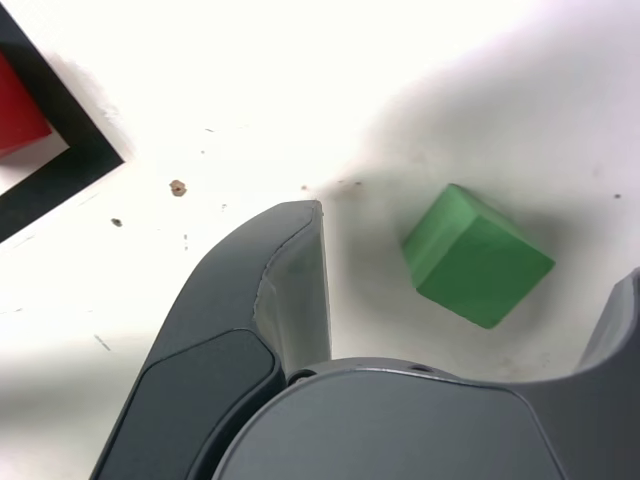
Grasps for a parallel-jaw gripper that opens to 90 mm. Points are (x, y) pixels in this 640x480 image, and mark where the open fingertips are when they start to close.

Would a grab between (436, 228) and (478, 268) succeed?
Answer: No

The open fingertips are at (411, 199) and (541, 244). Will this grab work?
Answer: Yes

